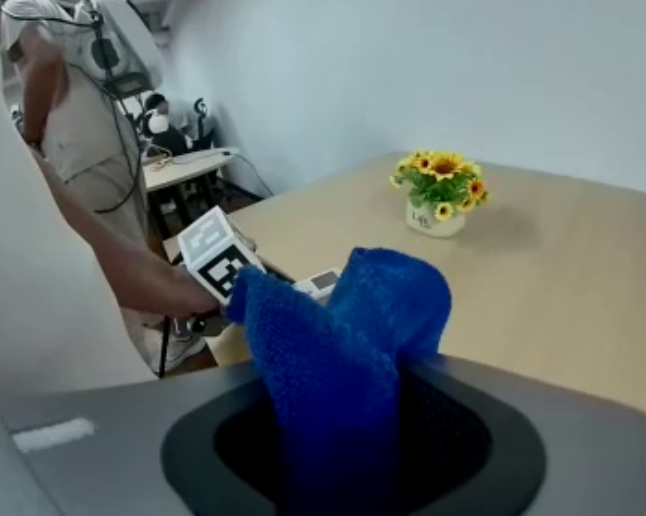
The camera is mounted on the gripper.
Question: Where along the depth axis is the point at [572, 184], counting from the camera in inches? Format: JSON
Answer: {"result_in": 22.6}

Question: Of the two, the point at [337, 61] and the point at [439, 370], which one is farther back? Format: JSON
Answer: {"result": "point at [337, 61]"}

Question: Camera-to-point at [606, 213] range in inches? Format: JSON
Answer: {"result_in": 17.1}

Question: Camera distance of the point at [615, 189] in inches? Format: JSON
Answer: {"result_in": 19.6}

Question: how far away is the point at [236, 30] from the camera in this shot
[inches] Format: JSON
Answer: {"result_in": 62.7}

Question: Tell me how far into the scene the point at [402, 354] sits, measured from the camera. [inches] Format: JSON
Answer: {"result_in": 3.7}

